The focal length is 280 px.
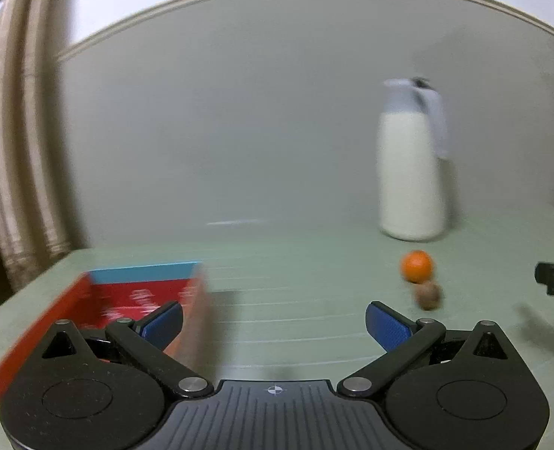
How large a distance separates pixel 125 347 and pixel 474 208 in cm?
66.6

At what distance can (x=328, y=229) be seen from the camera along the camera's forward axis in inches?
21.05

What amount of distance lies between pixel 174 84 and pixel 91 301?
0.449 m

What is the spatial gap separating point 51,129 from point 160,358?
802 mm

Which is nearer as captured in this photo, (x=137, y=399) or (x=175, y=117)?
(x=137, y=399)

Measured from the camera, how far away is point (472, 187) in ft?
1.654

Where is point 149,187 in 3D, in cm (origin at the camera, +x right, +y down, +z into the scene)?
(-28.3, -8.6, 57.6)

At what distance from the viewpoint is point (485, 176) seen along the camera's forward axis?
493 mm

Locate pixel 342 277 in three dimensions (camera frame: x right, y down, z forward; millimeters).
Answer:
(85, 68, 353)

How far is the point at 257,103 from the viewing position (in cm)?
50.8

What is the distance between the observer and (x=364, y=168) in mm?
524

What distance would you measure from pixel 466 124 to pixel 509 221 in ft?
0.739

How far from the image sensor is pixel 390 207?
0.437m

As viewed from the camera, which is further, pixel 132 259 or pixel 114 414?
pixel 132 259

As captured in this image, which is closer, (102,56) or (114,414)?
(114,414)

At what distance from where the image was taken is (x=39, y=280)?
1.341ft

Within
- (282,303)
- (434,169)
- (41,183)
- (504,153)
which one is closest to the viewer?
(282,303)

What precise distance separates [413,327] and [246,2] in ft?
2.047

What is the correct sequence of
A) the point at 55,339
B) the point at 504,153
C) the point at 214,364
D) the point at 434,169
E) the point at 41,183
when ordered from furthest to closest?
the point at 41,183, the point at 504,153, the point at 434,169, the point at 214,364, the point at 55,339

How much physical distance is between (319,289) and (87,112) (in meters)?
0.662

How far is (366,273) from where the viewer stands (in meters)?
0.354

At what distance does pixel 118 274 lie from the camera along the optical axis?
0.306 meters

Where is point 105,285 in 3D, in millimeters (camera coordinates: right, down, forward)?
(-222, 77, 308)
